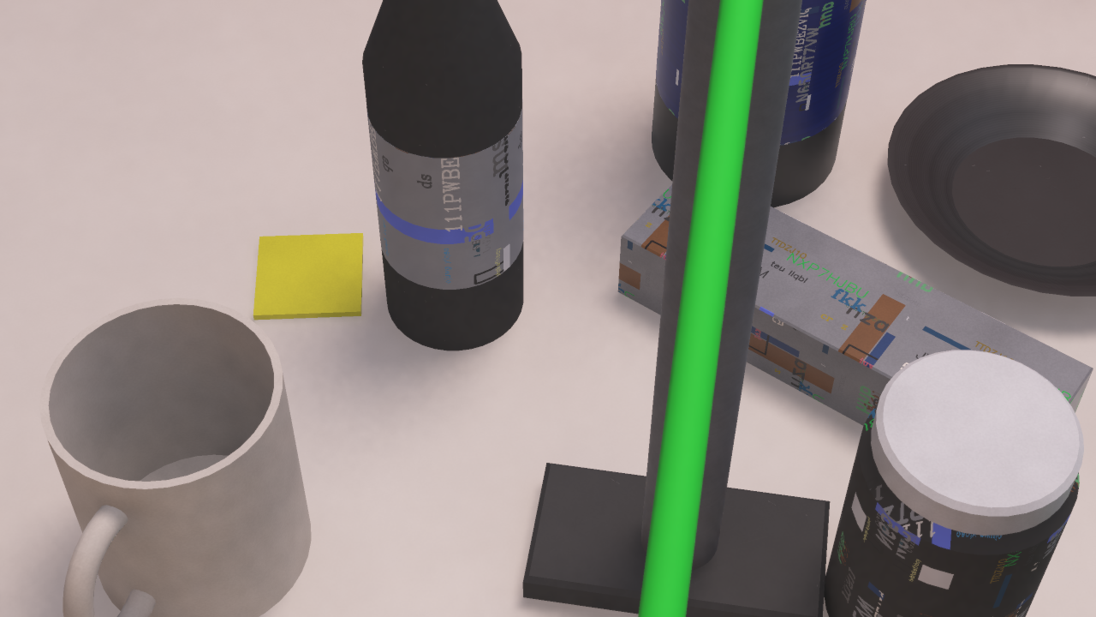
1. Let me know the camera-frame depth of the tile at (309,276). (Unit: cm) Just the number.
73.9
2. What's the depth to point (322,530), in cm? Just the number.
65.8
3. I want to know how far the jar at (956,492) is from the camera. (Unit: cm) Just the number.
53.2
